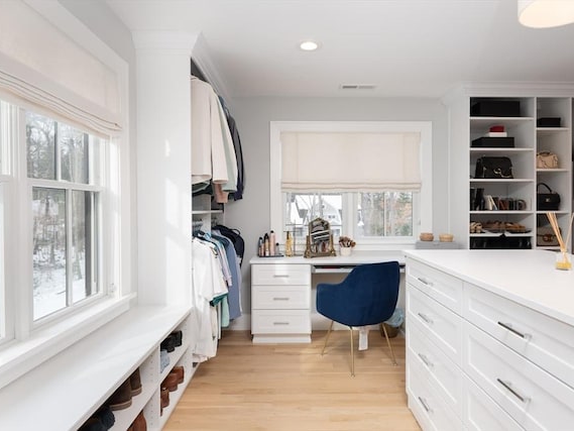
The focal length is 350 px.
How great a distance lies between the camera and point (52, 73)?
5.20 ft

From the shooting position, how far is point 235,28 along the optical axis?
2.33 meters

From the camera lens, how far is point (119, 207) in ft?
7.22

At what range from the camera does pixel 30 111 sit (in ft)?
4.94

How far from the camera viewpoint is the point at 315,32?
2362 mm

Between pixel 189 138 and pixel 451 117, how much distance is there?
2.74m

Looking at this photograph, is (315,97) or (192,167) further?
(315,97)

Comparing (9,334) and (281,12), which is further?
(281,12)

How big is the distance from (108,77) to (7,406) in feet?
5.45

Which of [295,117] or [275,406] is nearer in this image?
[275,406]

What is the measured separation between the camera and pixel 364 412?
6.95 feet

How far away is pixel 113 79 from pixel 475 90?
10.0ft

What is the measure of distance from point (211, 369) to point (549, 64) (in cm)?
366

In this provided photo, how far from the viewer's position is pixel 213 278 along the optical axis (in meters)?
2.42

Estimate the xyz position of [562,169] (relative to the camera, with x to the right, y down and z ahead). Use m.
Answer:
(2.69, -0.45, 3.34)

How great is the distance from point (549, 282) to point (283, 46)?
2.21 meters

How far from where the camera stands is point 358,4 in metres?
2.04

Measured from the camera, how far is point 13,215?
1.47 meters

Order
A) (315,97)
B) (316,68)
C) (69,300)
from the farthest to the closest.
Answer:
(315,97), (316,68), (69,300)

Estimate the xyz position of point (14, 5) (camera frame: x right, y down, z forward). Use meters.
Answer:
(-1.04, -0.80, 1.39)

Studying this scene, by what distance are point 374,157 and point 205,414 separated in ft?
9.18

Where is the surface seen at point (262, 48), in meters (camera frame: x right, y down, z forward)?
(-0.18, -1.23, 2.61)

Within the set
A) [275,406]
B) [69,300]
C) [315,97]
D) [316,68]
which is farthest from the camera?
[315,97]
